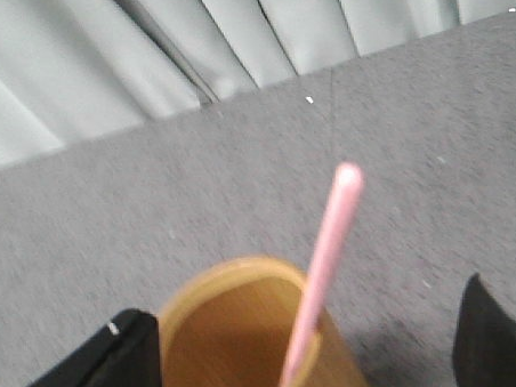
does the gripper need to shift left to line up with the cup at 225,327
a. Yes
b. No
a

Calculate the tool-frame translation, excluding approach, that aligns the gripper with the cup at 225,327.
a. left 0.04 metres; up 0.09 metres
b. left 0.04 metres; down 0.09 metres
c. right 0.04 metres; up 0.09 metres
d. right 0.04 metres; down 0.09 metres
b

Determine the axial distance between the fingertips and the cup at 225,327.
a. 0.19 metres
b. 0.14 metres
b

